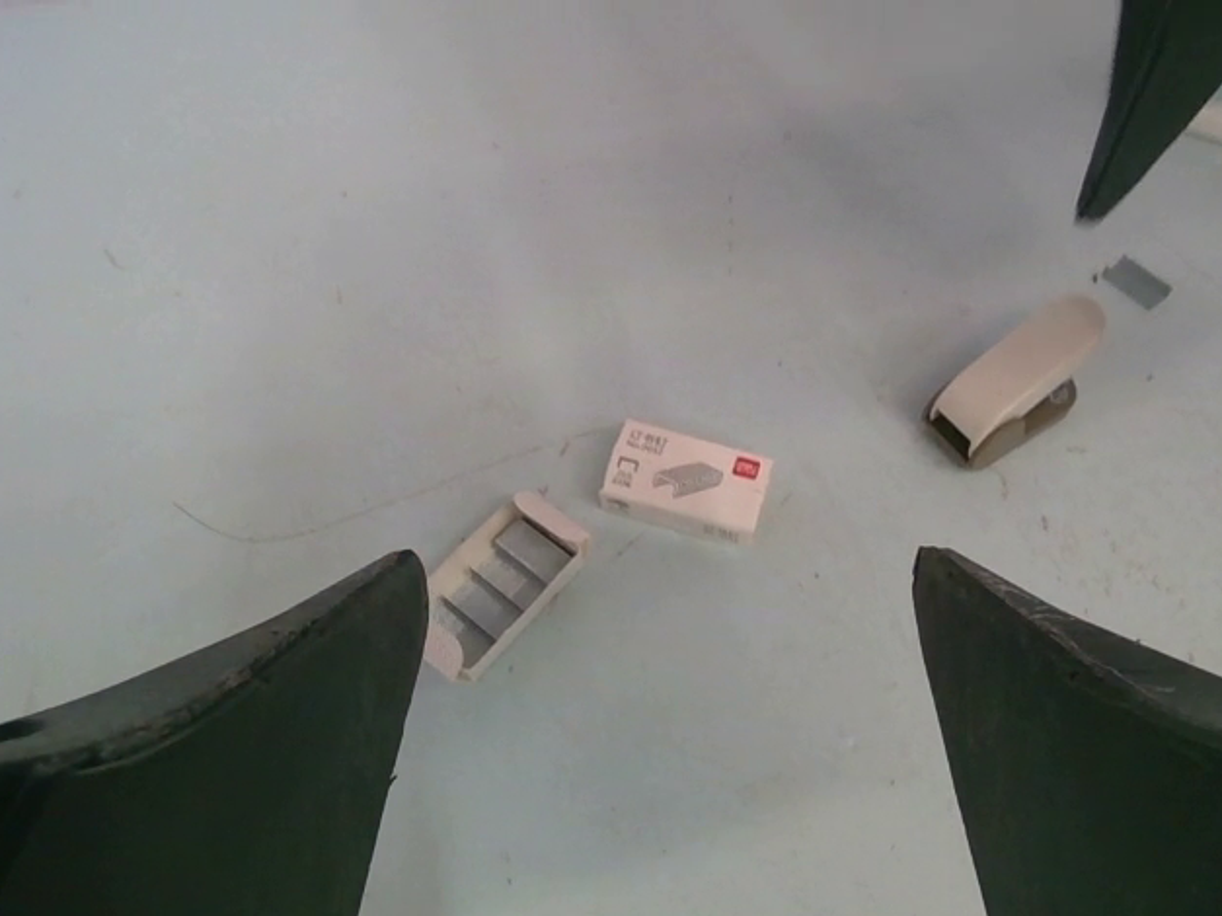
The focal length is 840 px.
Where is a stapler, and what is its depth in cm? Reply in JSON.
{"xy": [1010, 394], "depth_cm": 28.9}
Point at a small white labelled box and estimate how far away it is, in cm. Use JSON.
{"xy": [688, 482], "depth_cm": 28.5}
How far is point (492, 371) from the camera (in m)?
0.33
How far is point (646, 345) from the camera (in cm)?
34.1
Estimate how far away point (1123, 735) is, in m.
0.08
